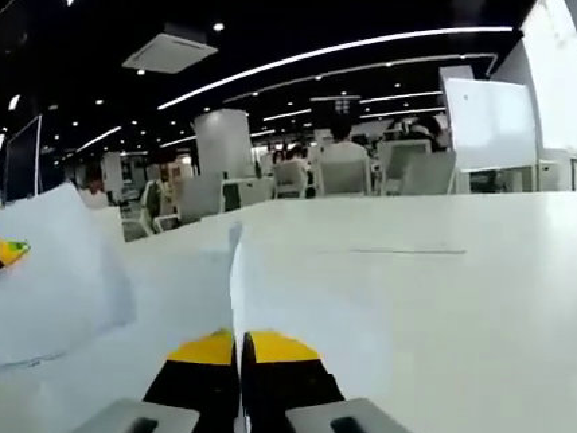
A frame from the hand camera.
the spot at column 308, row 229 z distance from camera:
66 centimeters.
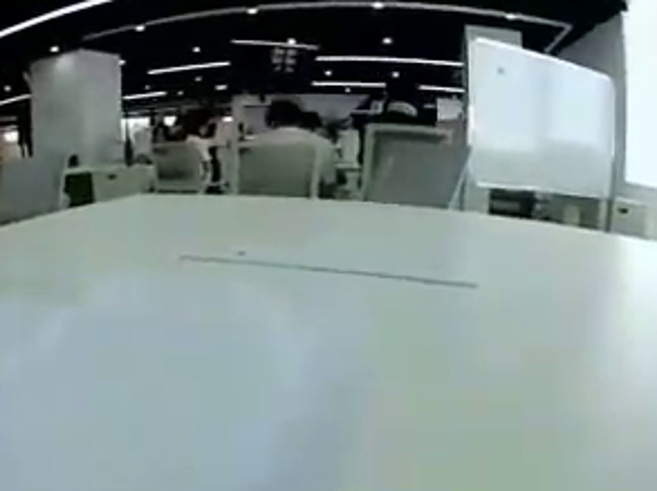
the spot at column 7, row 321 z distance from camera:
27 centimeters.
